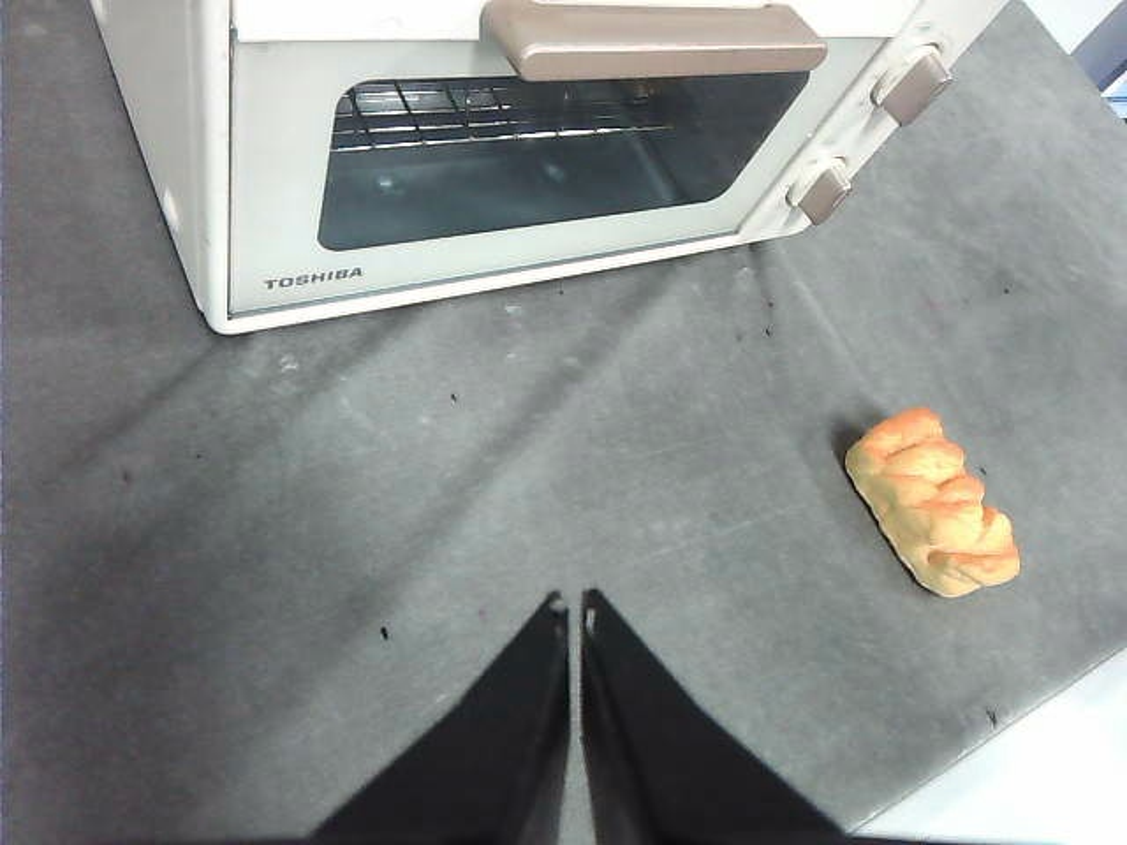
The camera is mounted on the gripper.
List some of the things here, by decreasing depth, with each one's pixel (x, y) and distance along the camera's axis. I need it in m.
1. braided bread loaf: [913, 477]; 0.438 m
2. white toaster oven: [307, 159]; 0.275 m

